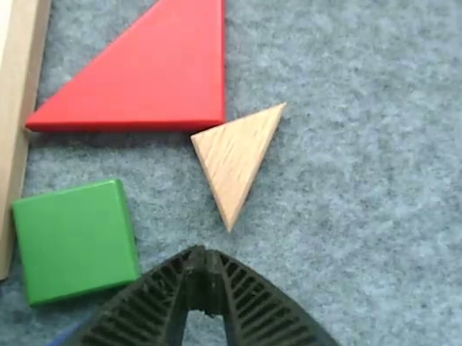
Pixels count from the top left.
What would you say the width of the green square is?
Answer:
3.6 cm
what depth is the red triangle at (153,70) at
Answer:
13.7 cm
